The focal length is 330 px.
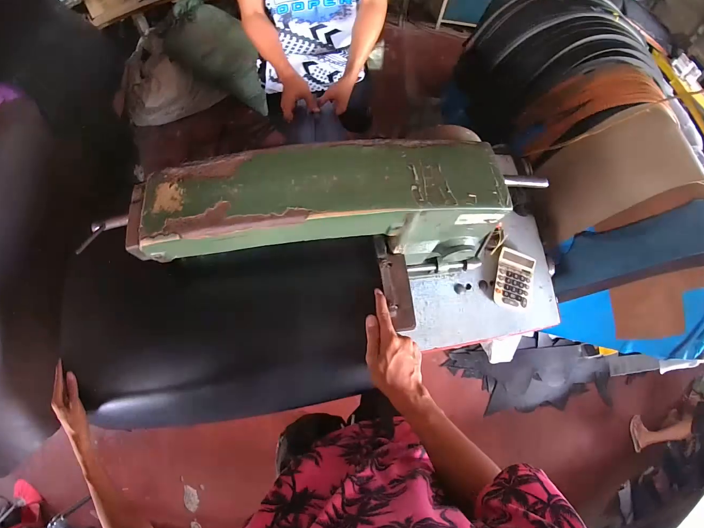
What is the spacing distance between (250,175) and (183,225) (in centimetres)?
11.6

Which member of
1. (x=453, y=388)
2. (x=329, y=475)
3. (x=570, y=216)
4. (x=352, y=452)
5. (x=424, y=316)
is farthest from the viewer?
(x=453, y=388)

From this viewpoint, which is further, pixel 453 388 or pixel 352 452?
pixel 453 388

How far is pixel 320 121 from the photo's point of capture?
2.284 ft

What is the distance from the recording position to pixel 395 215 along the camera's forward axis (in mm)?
462

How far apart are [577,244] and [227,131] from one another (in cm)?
168.8

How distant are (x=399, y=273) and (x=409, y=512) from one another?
0.370 metres

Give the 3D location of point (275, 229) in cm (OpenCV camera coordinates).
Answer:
(-10.1, -4.6, 42.9)

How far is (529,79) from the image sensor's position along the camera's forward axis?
0.814 metres

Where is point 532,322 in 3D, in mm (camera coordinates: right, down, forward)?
(434, 132, 697)

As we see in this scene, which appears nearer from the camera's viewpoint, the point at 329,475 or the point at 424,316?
the point at 329,475

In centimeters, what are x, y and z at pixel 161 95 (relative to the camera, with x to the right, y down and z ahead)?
(-95.7, -88.2, 131.0)

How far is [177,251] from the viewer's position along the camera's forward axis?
41.5 centimetres

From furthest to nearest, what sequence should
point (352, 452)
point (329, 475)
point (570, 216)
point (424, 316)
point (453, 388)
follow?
point (453, 388)
point (570, 216)
point (424, 316)
point (352, 452)
point (329, 475)

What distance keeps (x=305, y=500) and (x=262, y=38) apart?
0.915m

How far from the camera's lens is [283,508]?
29.7 centimetres

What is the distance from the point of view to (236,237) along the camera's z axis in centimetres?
42.2

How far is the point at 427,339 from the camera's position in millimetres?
691

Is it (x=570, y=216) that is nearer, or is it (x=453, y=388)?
(x=570, y=216)

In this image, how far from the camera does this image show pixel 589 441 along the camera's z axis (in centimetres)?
132.5

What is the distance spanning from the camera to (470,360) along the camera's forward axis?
1320 mm

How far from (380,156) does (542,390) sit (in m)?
1.430

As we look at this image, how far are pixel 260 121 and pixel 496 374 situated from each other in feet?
5.876
